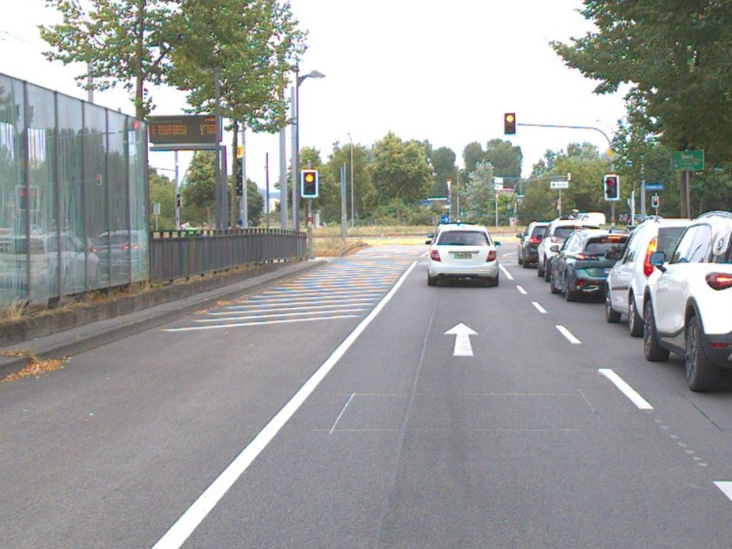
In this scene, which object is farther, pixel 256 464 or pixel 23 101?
pixel 23 101

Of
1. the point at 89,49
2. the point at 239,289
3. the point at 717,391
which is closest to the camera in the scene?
the point at 717,391

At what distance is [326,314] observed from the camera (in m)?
21.6

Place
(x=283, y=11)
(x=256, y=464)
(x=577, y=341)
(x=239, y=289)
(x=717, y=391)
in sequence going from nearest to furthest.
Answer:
(x=256, y=464)
(x=717, y=391)
(x=577, y=341)
(x=239, y=289)
(x=283, y=11)

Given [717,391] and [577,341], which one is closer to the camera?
[717,391]

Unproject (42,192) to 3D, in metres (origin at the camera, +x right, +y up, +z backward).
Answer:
(-3.98, 0.97, -16.06)

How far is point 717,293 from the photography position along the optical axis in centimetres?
1119

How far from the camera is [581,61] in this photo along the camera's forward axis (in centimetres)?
3154

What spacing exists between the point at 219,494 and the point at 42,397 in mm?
4662

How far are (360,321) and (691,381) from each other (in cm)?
834

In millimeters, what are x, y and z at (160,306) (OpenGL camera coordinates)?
(-3344, -491, -21098)

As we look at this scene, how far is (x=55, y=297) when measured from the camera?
54.9 ft

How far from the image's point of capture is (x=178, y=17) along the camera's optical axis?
2211cm

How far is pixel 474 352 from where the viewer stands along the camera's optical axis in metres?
15.2

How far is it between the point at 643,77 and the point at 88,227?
16443 millimetres

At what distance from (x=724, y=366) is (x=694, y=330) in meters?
0.60

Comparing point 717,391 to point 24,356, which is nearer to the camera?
point 717,391

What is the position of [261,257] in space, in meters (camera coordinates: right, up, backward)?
(-2.75, 0.44, -33.79)

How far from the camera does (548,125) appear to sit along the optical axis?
164 ft

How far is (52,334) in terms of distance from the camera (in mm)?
15979

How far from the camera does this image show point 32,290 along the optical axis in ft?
51.4

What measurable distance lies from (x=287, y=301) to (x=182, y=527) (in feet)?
59.1

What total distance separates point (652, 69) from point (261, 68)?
31.8ft
